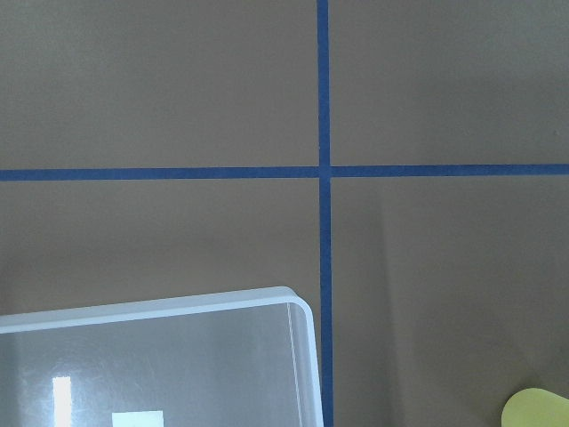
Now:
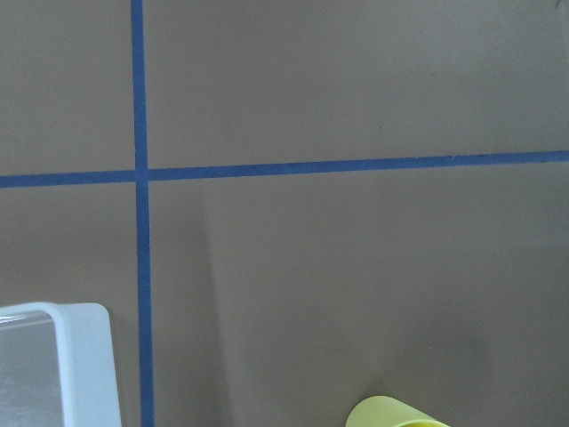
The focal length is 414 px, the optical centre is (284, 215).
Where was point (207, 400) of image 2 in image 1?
[378, 379]
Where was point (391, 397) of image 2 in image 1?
[546, 390]
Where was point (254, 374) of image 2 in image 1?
[421, 360]
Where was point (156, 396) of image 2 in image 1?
[333, 371]
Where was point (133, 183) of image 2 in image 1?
[317, 179]
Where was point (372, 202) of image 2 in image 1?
[541, 206]
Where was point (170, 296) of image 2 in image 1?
[348, 284]
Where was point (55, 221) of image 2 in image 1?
[248, 211]
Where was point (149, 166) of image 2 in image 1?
[332, 163]
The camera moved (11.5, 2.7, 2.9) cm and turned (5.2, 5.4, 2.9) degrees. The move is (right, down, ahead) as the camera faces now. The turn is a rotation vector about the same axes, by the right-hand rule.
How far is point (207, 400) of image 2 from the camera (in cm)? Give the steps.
In image 1: (378, 379)
Lens distortion: small
Without the rotation = (378, 379) rotated by (-5.2, -5.4, -2.9) degrees = (350, 417)
Shift in x = 350 − 207 = 143 px
Pixels from centre = 350 − 284 = 66 px
Depth = (focal length × move right − pixels from centre × move ahead) / shift = (414 × 11.5 − 66 × 2.9) / 143 = (4761 − 191.4) / 143 = 4569.6 / 143 = 32.0 cm
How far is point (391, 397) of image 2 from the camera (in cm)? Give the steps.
In image 1: (546, 390)
Lens distortion: small
Without the rotation = (546, 390) rotated by (-5.2, -5.4, -2.9) degrees = (513, 412)
Shift in x = 513 − 391 = 122 px
Pixels from centre = 513 − 284 = 229 px
Depth = (focal length × move right − pixels from centre × move ahead) / shift = (414 × 11.5 − 229 × 2.9) / 122 = (4761 − 664.1) / 122 = 4096.9 / 122 = 33.6 cm
